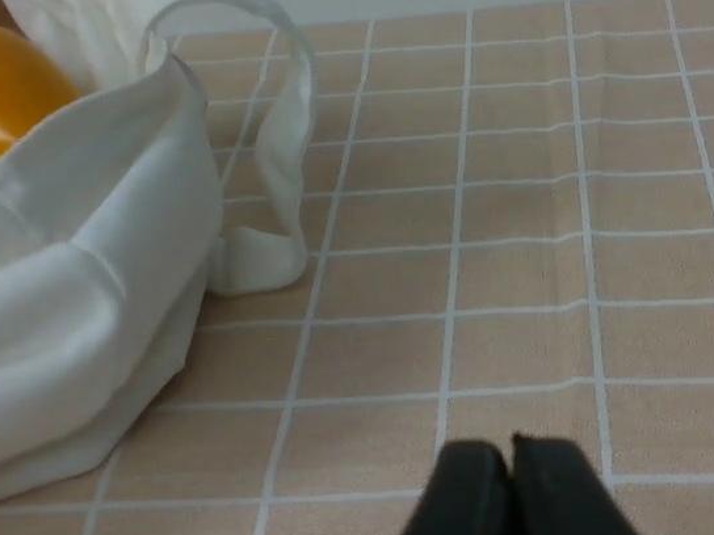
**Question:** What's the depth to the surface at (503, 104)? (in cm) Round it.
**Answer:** 47 centimeters

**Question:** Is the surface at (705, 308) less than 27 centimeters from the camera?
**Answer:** no

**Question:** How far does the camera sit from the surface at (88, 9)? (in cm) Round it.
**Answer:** 37 centimeters

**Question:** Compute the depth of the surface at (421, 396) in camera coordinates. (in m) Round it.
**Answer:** 0.34 meters

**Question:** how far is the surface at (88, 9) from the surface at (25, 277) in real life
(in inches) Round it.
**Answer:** 4 inches

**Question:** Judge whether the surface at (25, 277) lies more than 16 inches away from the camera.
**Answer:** no

